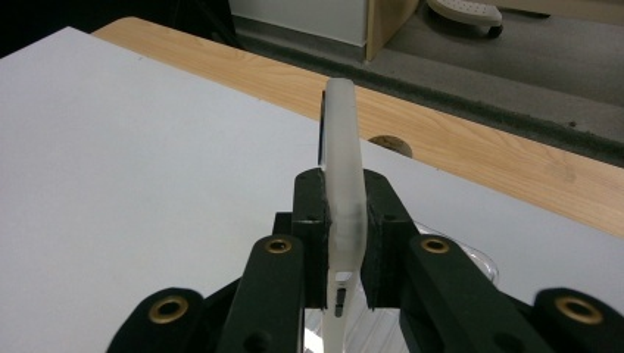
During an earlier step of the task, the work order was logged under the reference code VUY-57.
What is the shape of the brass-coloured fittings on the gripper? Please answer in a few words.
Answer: Round, like rings
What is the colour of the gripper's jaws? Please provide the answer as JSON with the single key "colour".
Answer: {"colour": "black"}
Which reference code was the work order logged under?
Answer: The work order was logged under the reference code VUY-57.
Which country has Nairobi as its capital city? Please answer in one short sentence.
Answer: Nairobi is the capital city of Kenya.
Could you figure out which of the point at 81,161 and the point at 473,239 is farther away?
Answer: The point at 81,161, I'd say.
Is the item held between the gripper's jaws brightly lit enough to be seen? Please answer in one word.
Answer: Yes
